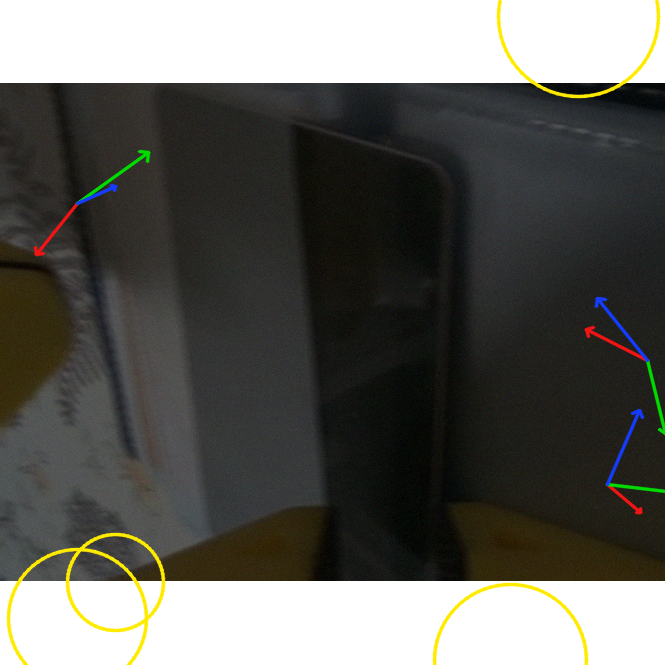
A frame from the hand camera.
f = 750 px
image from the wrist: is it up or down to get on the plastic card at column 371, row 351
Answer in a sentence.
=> The gripper, to aim squarely at the plastic card at column 371, row 351, must move in the image up.
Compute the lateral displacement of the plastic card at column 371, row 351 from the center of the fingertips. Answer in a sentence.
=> With respect to the gripper tips, the lateral displacement of the plastic card at column 371, row 351 is 2 mm to the left.
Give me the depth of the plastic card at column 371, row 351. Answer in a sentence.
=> The plastic card at column 371, row 351 sits 91 mm from the camera.
